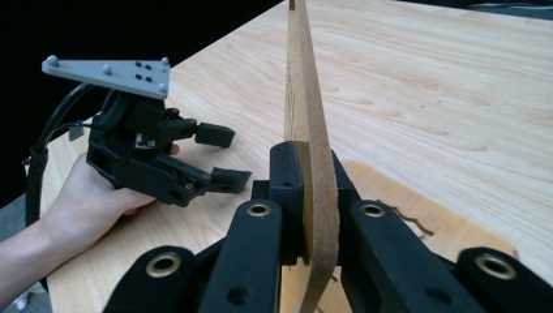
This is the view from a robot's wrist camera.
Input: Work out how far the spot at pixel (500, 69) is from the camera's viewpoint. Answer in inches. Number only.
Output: 12.1
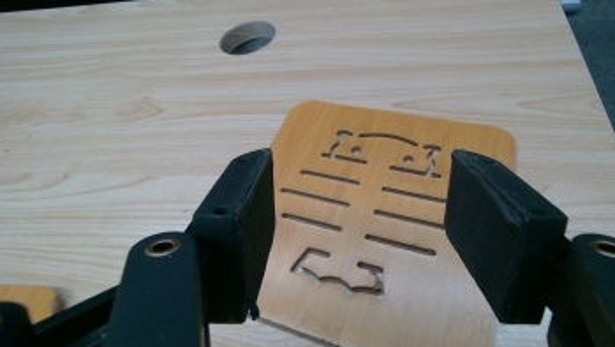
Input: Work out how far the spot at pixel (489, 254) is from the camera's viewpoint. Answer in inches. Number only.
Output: 3.3
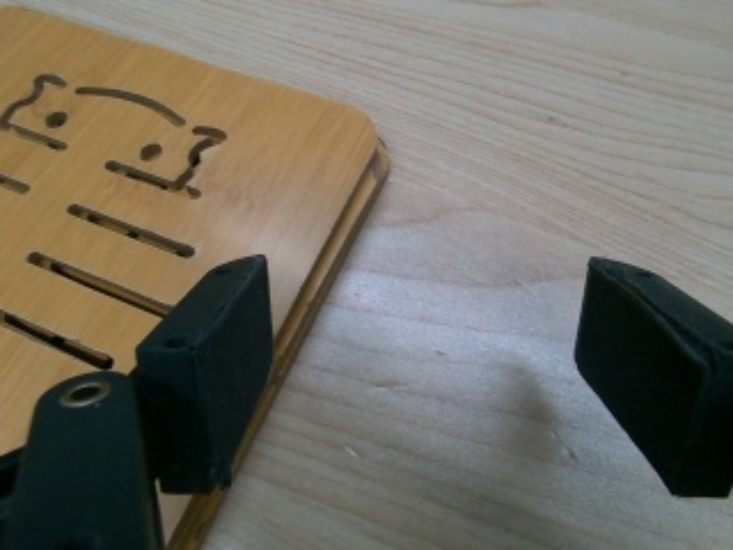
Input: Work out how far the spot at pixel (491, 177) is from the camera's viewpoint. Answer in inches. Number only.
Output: 5.6
